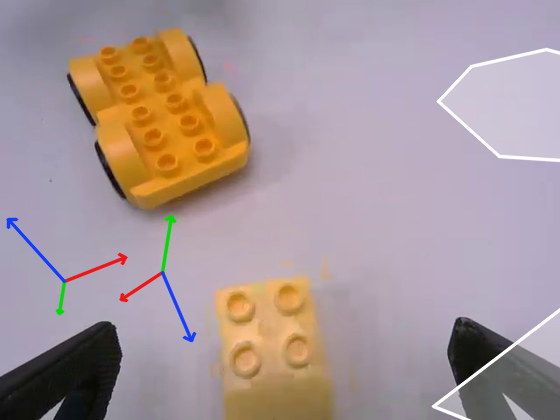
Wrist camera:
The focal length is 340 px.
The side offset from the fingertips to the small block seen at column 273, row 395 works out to 3 millimetres to the left.
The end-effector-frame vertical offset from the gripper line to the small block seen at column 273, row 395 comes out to 15 millimetres down.
